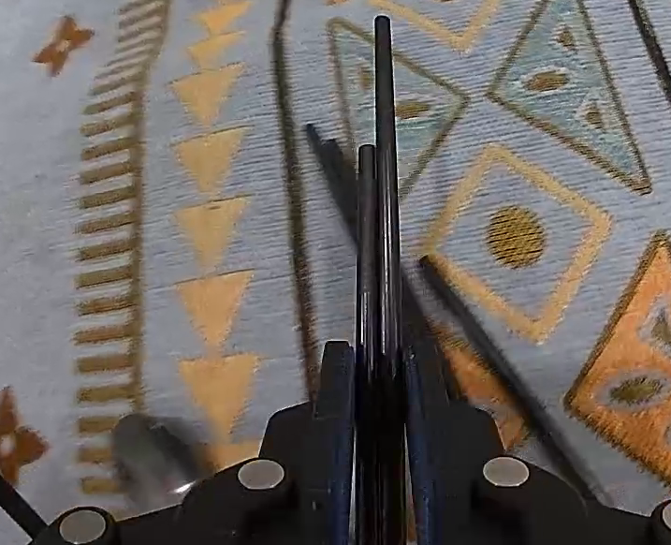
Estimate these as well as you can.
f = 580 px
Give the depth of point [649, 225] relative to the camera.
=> 15.3 cm
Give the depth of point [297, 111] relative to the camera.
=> 19.6 cm
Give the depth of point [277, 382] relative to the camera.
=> 17.1 cm
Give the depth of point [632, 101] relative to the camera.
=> 16.4 cm
